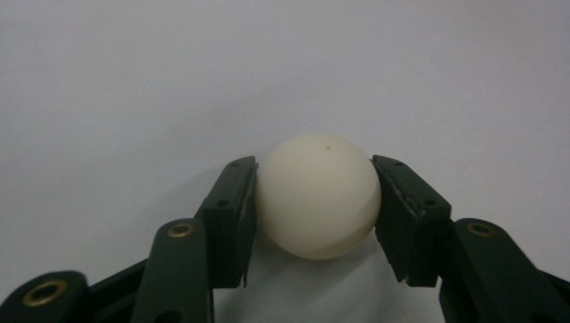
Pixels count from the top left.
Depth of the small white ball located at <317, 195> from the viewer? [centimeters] I'd estimate 7.4 centimeters.
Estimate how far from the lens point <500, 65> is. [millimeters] Somewhere near 178 millimeters.
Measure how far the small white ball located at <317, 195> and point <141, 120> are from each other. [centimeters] approx 9.0 centimeters
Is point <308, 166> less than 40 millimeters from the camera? No.
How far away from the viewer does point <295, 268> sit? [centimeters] 9.8 centimeters or so.
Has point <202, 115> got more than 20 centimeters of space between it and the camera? No.
